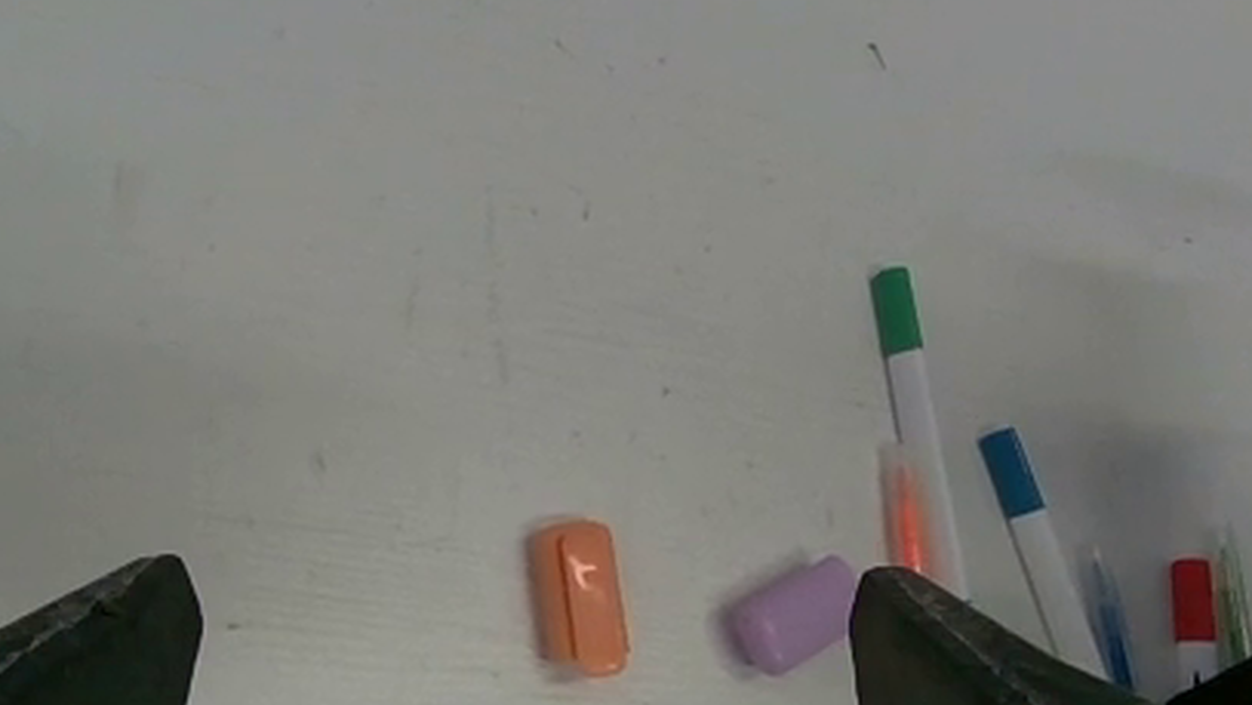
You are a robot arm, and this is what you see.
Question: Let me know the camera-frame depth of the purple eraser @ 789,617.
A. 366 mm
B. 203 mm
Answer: A

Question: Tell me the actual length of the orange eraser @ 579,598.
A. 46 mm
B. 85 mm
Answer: A

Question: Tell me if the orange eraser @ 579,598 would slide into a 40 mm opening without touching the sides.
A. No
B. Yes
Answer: B

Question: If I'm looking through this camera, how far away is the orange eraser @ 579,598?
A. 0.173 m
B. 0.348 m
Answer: B

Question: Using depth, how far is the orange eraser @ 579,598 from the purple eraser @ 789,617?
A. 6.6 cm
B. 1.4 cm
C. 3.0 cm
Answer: A

